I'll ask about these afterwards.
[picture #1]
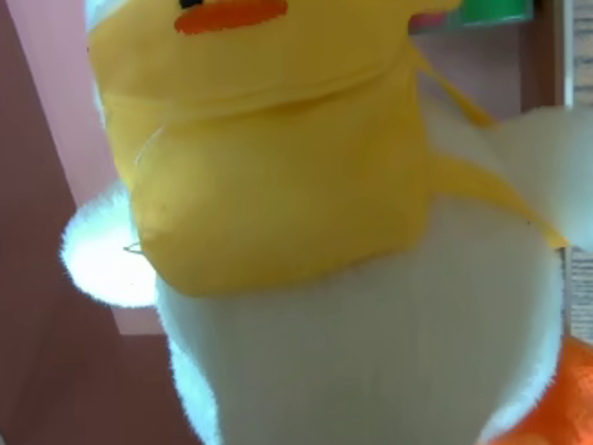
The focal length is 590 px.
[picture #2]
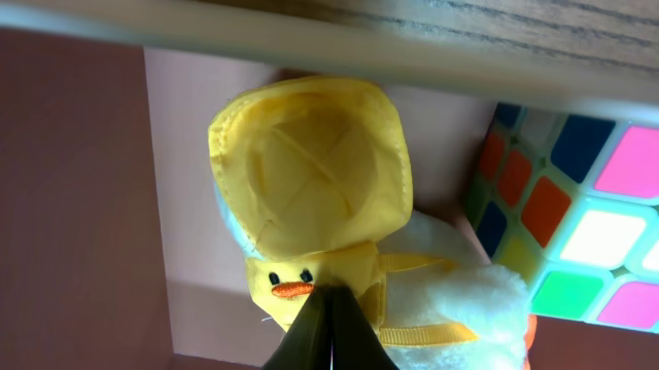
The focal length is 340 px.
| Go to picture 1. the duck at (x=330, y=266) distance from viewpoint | 0.074m |
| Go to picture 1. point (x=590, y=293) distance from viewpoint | 0.220m |
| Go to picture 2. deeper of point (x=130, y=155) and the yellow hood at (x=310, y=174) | point (x=130, y=155) |
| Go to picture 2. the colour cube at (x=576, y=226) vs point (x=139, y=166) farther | point (x=139, y=166) |
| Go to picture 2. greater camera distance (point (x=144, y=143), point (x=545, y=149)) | point (x=144, y=143) |
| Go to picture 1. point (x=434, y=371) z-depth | 0.073m |
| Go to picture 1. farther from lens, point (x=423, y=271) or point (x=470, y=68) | point (x=470, y=68) |
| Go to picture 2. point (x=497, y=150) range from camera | 0.116m |
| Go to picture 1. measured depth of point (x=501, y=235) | 0.081m |
